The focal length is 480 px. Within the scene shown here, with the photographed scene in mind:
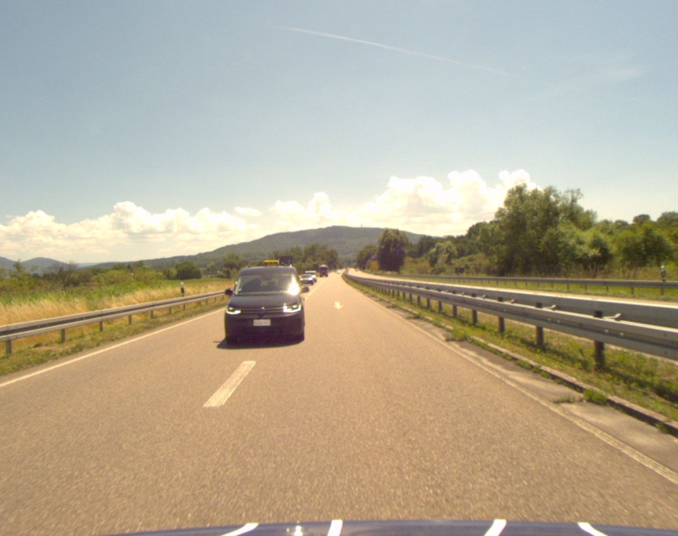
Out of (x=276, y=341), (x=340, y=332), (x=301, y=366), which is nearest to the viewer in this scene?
(x=301, y=366)

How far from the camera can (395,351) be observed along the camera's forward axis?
983cm

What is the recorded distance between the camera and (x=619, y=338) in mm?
5906

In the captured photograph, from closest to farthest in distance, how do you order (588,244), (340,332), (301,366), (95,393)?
(95,393) < (301,366) < (340,332) < (588,244)

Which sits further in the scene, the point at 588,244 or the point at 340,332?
the point at 588,244

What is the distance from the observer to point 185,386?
7353mm

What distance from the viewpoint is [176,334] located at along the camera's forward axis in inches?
565

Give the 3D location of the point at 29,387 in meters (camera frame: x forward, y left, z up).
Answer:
(7.68, 4.98, -1.92)

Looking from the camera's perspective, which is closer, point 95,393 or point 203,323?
point 95,393

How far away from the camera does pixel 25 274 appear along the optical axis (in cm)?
6175

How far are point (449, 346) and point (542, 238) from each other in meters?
45.2

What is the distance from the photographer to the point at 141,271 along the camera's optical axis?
255 feet

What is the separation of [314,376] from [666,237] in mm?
43621

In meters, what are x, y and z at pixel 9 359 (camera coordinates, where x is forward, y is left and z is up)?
(9.57, 6.59, -1.84)

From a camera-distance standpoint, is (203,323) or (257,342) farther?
(203,323)

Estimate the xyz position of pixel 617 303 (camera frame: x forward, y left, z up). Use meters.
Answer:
(19.55, -11.33, -1.48)

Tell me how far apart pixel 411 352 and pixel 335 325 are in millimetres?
5659

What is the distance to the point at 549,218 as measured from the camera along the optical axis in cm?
5666

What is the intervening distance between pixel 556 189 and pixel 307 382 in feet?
177

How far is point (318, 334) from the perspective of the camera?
1305 cm

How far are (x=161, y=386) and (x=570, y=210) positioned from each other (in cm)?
5541

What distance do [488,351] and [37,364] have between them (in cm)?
877

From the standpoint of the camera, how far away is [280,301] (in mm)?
11019
